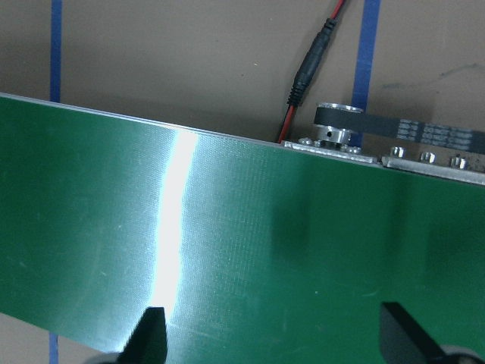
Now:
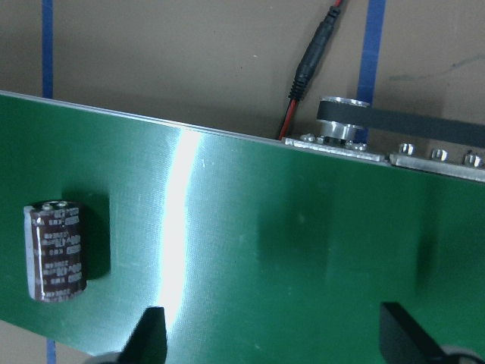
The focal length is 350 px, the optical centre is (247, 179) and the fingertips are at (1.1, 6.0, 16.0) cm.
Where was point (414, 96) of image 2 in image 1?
[405, 103]
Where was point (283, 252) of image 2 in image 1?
[282, 249]
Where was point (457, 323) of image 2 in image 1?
[453, 321]
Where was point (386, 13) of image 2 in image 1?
[379, 25]
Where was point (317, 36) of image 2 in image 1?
[314, 46]
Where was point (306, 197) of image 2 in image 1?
[304, 197]
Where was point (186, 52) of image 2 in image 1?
[189, 59]
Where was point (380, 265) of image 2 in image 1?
[376, 263]
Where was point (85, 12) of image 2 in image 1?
[92, 20]
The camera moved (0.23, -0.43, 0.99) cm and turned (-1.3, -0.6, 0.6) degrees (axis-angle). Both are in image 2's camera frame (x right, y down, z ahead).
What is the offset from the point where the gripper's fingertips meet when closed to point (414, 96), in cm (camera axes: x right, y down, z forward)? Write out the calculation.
Same point in image 1: (405, 103)
Lens distortion: small
Without the rotation = (405, 103) rotated by (1.3, 0.6, -0.6) degrees = (409, 93)
Disparity in x = 409 − 414 = -5 px, too small to triangulate
Estimated depth ≈ 21.5 cm
Right of the camera = (x − centre x) × depth ÷ focal length = (414 − 247) × 21.5 ÷ 350 = 10.3 cm
Down from the camera = (y − centre y) × depth ÷ focal length = (96 − 179) × 21.5 ÷ 350 = -5.1 cm
From the fingertips = (right, down, depth) − fingertips = (10.3, -5.1, 21.5) − (1.1, 6.0, 16.0) = (9.2, -11.1, 5.5) cm
Between the fingers? no
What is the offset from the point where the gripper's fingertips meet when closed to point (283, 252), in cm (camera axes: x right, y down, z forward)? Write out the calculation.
Same point in image 1: (282, 249)
Lens distortion: small
Without the rotation = (282, 249) rotated by (1.3, 0.6, -0.6) degrees = (286, 240)
Disparity in y = 240 − 252 = -12 px
Pixels from centre = 240 − 179 = 61 px
Depth = (focal length × move down − pixels from centre × move ahead) ÷ disparity = (350 × (-0.43) − 61 × 0.99) ÷ (-12) = (-150.5 − 60.39) ÷ (-12) = -210.89 ÷ (-12) = 17.6 cm
Right of the camera = (x − centre x) × depth ÷ focal length = (283 − 247) × 17.6 ÷ 350 = 1.8 cm
Down from the camera = (y − centre y) × depth ÷ focal length = (252 − 179) × 17.6 ÷ 350 = 3.7 cm
From the fingertips = (right, down, depth) − fingertips = (1.8, 3.7, 17.6) − (1.1, 6.0, 16.0) = (0.7, -2.3, 1.6) cm
Between the fingers? no
